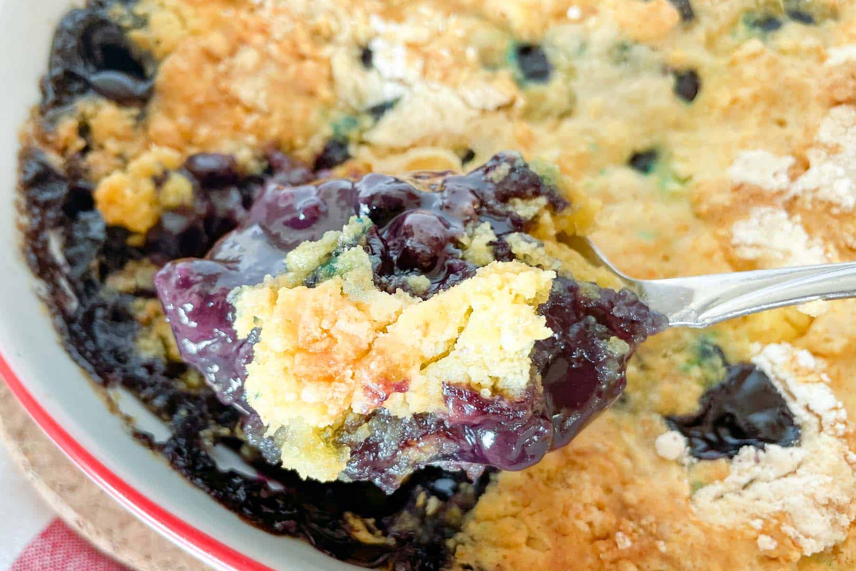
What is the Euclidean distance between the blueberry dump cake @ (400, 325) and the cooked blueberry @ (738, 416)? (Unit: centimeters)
7.4 cm
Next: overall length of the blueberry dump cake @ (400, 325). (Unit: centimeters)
7.9 cm
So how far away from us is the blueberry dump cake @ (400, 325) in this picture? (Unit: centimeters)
16.8 cm
